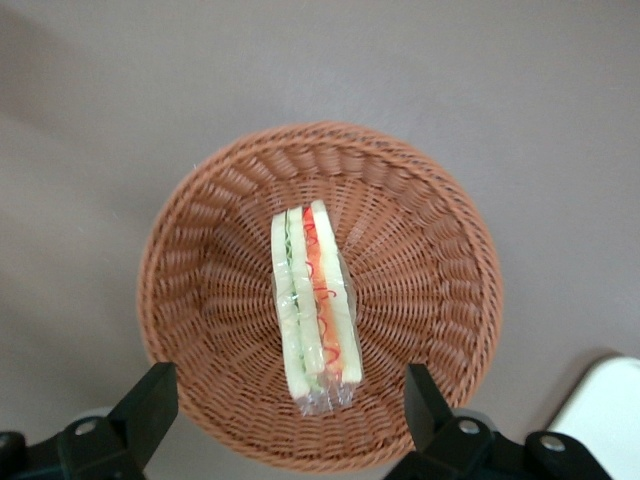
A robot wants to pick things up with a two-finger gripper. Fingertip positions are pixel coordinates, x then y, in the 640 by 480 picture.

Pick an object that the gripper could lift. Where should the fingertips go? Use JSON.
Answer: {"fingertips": [[263, 314], [366, 290]]}

